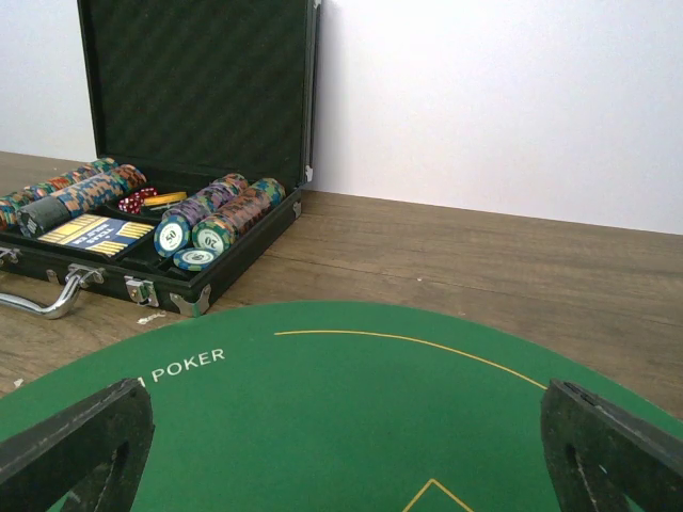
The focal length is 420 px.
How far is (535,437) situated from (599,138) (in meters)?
0.333

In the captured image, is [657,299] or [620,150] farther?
[620,150]

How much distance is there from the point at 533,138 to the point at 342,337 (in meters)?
0.309

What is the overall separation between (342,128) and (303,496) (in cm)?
40.2

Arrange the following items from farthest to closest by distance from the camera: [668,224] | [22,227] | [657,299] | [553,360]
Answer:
[668,224], [22,227], [657,299], [553,360]

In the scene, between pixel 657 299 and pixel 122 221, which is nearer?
pixel 657 299

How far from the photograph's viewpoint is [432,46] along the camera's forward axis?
0.428 m

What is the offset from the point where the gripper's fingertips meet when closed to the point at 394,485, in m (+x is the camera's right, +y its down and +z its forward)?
(0.026, 0.080, 0.111)

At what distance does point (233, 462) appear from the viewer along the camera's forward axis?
0.217 metres

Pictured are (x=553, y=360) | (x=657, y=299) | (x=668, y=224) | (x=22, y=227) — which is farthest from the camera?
(x=668, y=224)

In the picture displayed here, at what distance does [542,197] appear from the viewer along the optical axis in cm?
46.5

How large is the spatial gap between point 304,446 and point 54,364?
0.186 m

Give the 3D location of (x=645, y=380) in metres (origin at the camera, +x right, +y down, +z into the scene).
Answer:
(0.197, 0.080, 0.266)

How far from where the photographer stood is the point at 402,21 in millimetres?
426

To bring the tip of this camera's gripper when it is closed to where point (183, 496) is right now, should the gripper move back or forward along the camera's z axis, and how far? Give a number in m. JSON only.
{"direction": "forward", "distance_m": 0.106}

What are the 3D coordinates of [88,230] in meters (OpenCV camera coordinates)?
(-0.242, -0.024, 0.397)

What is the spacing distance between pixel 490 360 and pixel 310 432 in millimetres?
131

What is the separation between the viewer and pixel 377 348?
29.1cm

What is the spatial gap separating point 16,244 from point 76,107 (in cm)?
33.7

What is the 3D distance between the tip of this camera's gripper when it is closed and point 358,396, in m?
0.168

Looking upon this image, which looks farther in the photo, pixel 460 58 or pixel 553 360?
pixel 460 58

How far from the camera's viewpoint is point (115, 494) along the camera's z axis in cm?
8.1

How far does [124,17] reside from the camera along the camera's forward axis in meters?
0.480

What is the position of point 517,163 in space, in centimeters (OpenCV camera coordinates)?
(19.6, -10.2, 45.7)

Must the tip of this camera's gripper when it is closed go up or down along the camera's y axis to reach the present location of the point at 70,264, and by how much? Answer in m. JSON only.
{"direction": "up", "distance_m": 0.028}

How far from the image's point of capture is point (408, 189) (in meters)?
0.508

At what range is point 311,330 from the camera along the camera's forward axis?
307 millimetres
